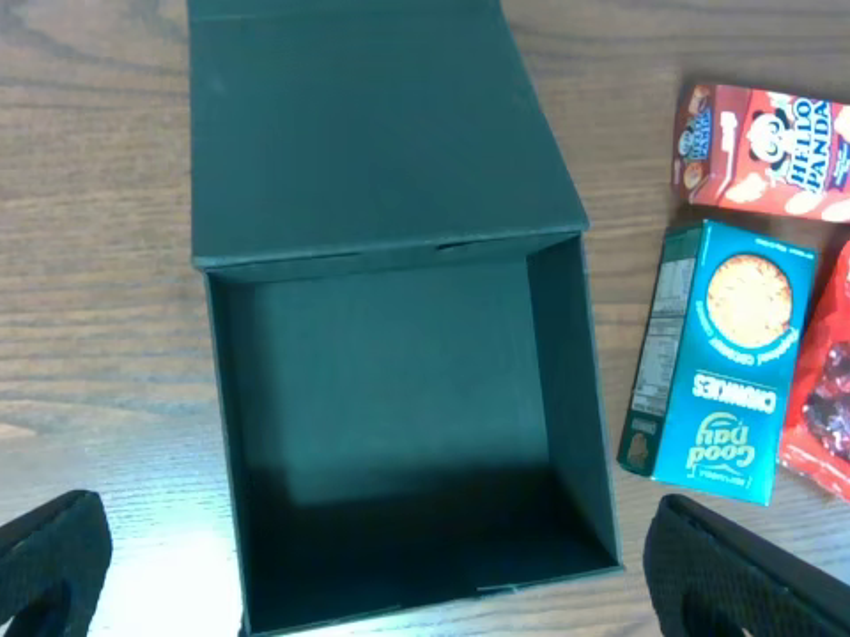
From one end to the other, the box at (705, 418) is roughly 15.8 centimetres.
The distance from the camera to the box at (705, 418) is 34.3 centimetres.
